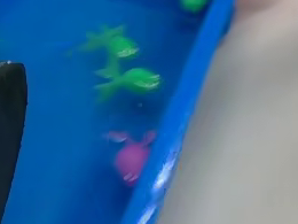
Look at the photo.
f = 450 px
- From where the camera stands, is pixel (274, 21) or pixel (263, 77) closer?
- Pixel (263, 77)
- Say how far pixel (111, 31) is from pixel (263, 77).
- About 0.106 m
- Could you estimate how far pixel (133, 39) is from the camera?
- About 0.292 m
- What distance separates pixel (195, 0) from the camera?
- About 0.320 m
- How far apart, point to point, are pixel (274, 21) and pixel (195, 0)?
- About 0.075 m
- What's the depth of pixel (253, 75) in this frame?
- About 0.300 m
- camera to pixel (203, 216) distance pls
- About 0.218 m
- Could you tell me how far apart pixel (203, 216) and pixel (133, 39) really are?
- About 0.128 m
